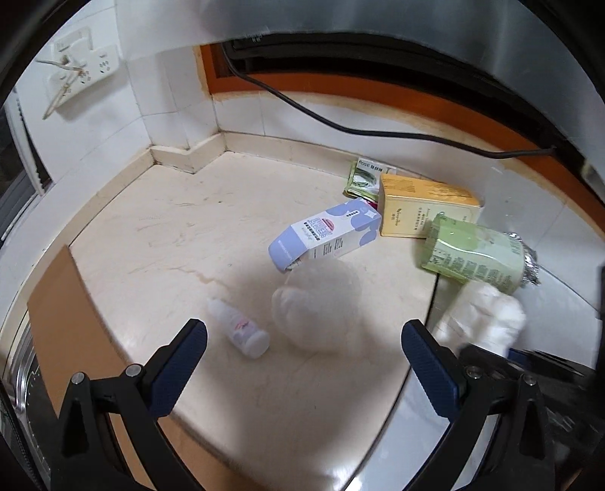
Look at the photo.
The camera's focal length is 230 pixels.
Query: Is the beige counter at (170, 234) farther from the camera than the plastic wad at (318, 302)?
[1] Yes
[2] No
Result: 1
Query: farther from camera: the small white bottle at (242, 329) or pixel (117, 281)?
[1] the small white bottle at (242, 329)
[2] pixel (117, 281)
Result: 2
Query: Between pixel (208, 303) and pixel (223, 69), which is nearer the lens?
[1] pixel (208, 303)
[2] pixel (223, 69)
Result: 1
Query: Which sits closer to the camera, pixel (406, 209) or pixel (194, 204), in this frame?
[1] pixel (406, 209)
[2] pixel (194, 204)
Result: 1
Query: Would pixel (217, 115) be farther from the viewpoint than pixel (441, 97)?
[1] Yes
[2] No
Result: 1
